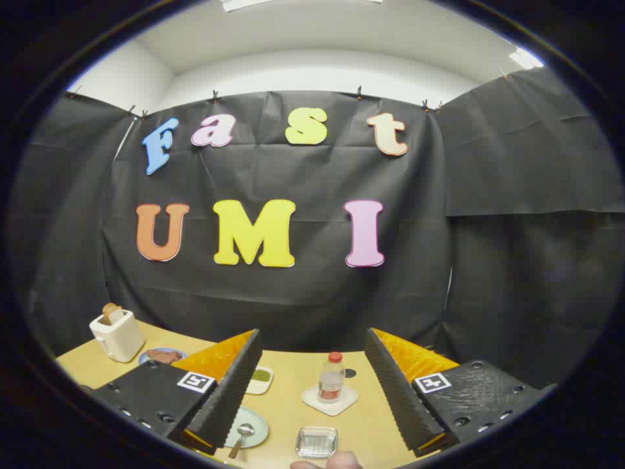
range to pixel <281, 152>: 821 mm
pixel <410, 323> camera distance: 771 mm
front-most of pixel <474, 335>, pixel <441, 274>: pixel <474, 335>
pixel <443, 335> ↔ pixel <301, 149> distance: 1140 mm
pixel <301, 149> distance from lens: 826 mm
measured distance pixel <441, 274> to pixel <281, 152>: 912 mm
